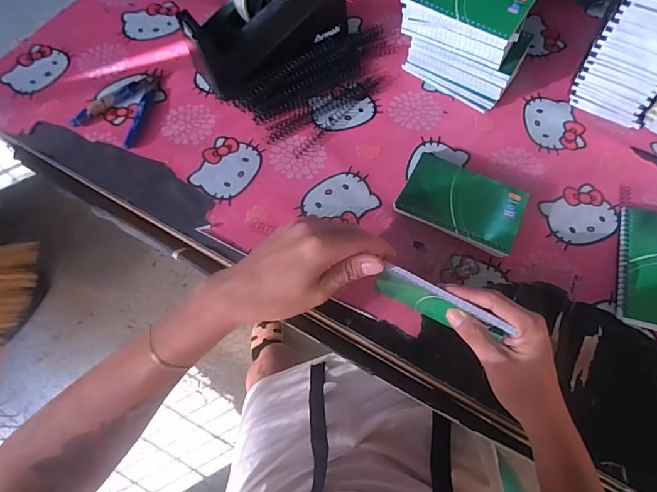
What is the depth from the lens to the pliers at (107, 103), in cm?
51.5
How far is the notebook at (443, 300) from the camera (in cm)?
38.5
